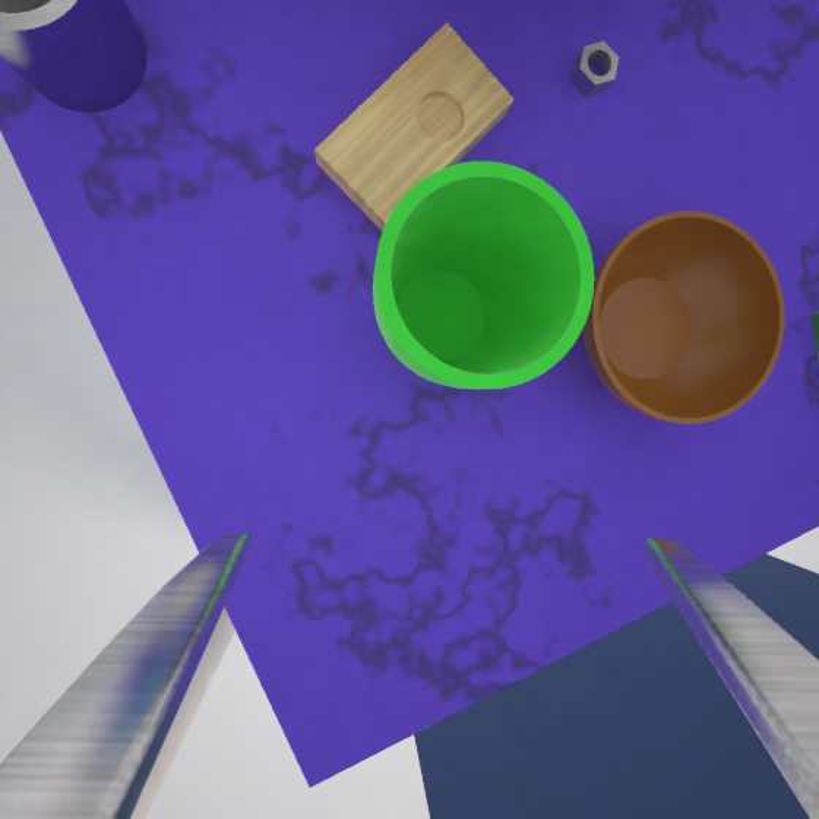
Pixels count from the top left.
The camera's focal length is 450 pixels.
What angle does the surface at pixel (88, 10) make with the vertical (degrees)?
0
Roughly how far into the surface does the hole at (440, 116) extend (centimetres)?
0.3
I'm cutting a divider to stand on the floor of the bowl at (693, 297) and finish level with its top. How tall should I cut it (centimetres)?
2.7
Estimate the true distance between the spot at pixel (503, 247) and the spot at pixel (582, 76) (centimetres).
9.6
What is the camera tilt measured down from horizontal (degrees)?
82
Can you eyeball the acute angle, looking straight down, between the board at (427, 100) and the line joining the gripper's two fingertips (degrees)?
47
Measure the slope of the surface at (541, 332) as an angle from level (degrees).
88
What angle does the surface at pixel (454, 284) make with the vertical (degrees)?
89
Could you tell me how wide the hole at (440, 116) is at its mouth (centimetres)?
1.9
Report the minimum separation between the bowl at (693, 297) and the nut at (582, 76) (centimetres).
6.7
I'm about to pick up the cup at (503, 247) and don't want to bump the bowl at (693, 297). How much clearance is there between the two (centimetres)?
2.2
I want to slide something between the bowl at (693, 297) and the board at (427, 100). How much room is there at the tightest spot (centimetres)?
7.0
